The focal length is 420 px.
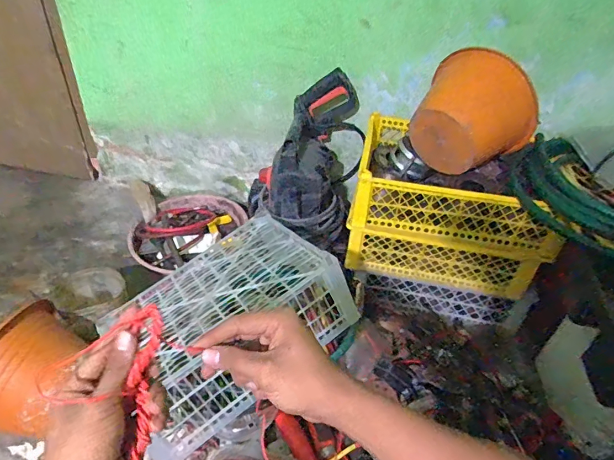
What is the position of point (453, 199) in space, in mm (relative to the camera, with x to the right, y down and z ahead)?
(296, -62, 841)

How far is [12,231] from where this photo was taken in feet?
3.903

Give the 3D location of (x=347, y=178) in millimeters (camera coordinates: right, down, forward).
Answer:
(120, -151, 1225)

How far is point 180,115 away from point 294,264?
27.29 inches

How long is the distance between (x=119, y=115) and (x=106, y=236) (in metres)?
0.359

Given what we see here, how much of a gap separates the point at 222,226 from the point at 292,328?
3.084 feet

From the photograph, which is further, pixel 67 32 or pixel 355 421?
pixel 67 32

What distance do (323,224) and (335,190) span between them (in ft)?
0.350

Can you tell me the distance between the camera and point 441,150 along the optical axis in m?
0.910

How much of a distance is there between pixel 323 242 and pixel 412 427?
0.736m

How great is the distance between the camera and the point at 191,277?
0.875 m

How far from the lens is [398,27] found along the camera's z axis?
920 millimetres

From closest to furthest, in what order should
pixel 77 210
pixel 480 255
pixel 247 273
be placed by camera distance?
1. pixel 247 273
2. pixel 480 255
3. pixel 77 210

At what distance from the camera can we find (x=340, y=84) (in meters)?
0.963

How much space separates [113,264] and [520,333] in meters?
1.055

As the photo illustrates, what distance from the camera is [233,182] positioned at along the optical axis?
4.294 ft

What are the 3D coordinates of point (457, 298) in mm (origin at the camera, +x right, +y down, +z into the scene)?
(374, 170, 1032)

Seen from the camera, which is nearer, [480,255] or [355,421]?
[355,421]

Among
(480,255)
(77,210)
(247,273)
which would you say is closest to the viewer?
(247,273)

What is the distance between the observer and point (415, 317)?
1096mm

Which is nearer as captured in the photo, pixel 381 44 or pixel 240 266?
pixel 240 266

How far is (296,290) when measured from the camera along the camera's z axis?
0.707 metres

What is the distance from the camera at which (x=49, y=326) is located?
0.815 metres
